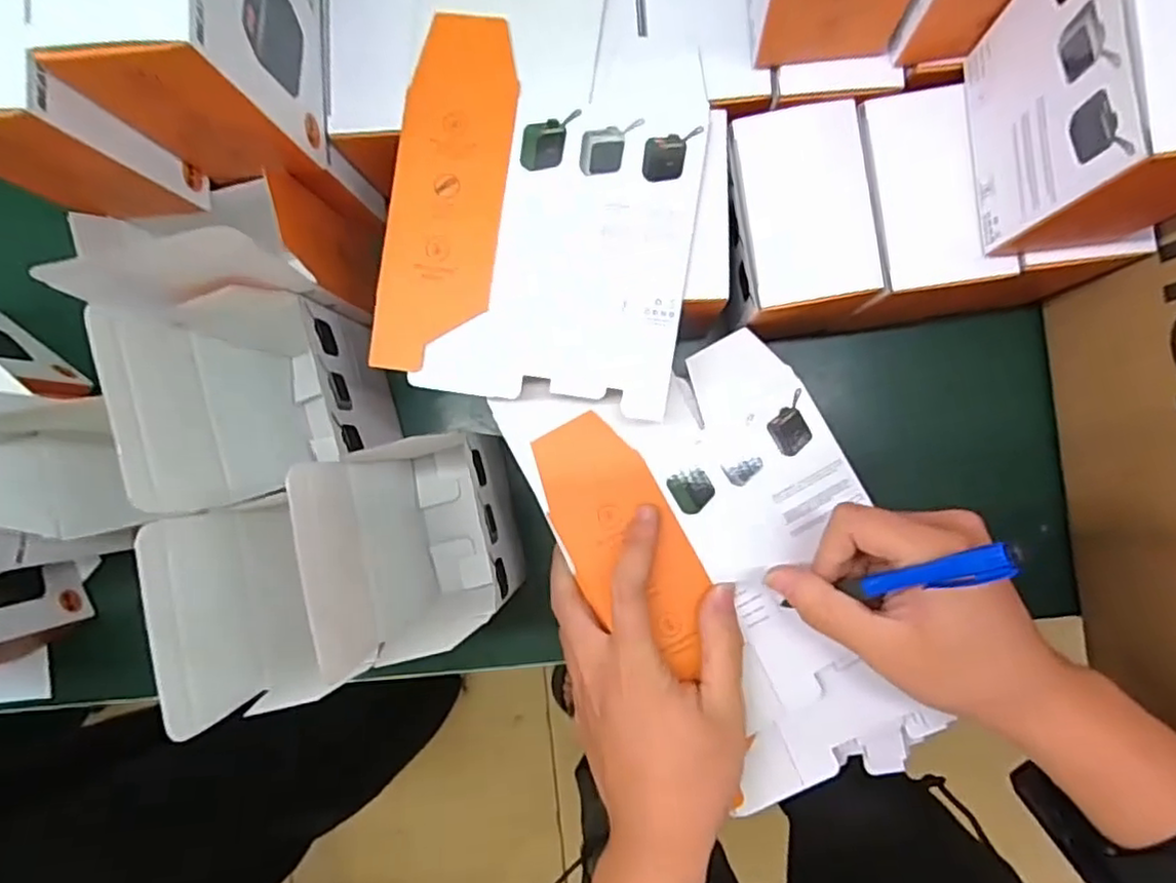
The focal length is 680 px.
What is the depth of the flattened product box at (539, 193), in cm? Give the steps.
Edge pixels: (501, 17), (447, 391)
Real size ≈ 19.3 cm
Size in pixels = √((501 − 447)² + (391 − 17)²) = 378 px
Depth = focal length × real size / size in pixels = 680 × 19.3 / 378 = 34.7 cm
